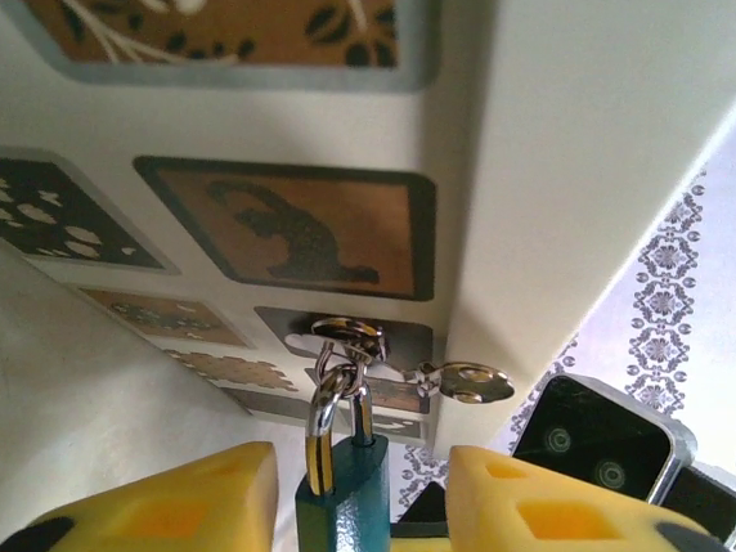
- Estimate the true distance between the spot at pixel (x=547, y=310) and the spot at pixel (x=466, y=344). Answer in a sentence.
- My estimate is 1.7 centimetres.
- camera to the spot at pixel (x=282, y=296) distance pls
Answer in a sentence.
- The depth is 7.7 centimetres.
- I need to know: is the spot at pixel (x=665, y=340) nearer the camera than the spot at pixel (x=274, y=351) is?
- No
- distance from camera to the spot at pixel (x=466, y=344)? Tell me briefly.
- Approximately 7.6 centimetres.
